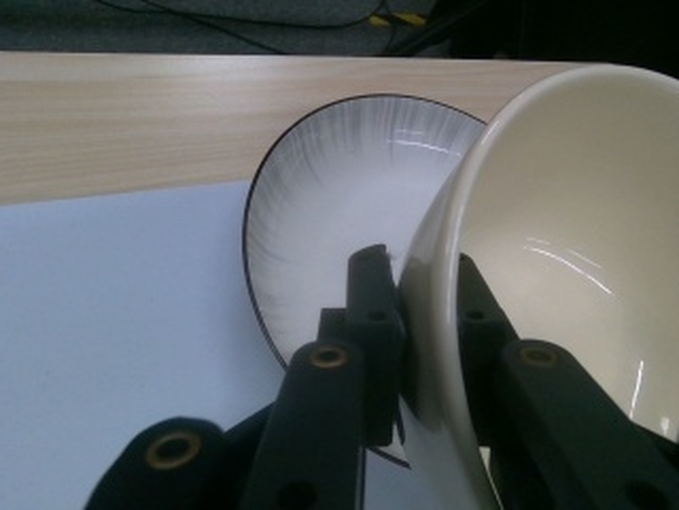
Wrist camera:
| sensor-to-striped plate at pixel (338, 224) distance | 22.0 cm. |
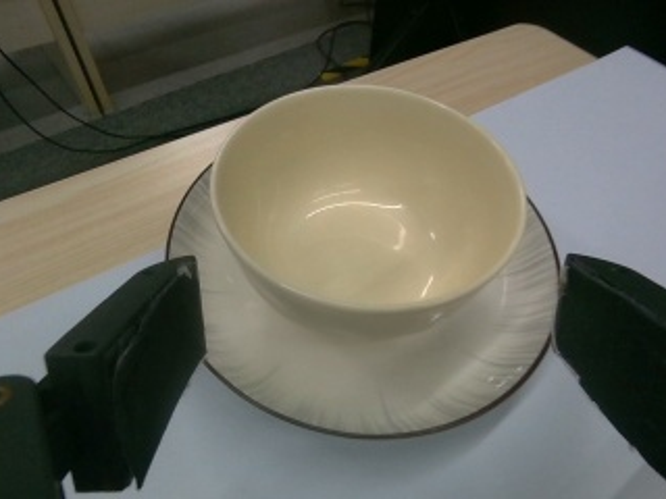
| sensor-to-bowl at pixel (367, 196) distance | 24.8 cm. |
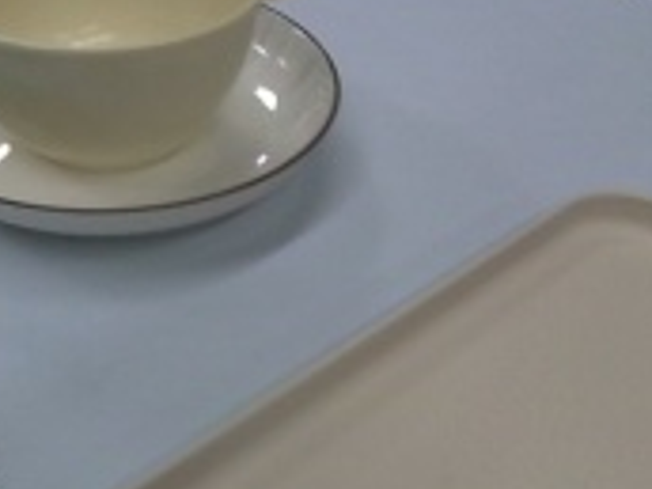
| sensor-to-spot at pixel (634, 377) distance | 27.5 cm. |
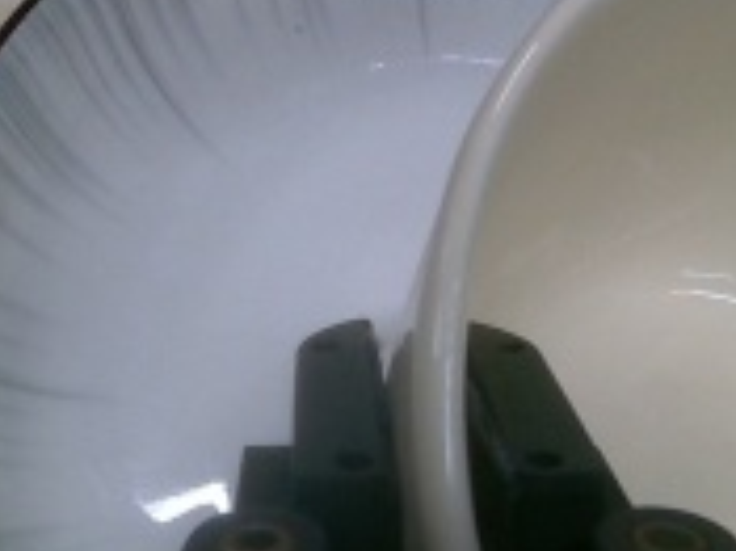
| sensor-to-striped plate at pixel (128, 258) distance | 13.0 cm. |
